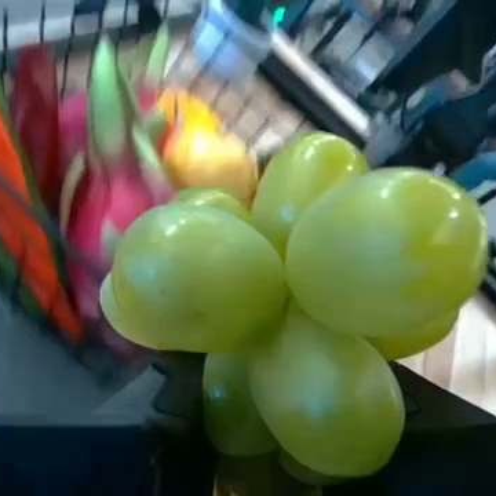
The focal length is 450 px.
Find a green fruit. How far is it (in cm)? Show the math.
Pixel: (325, 391)
Edges: (263, 346), (393, 450)
Size in the image = √((393 - 263)² + (450 - 346)²) = 166 px
Actual size ≈ 2.4 cm
Distance from the camera = focal length · actual size / size in the image = 450 · 2.4 / 166 = 6.5 cm
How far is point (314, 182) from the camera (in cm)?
8.2
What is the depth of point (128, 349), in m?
0.293
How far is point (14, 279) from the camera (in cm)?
26.9
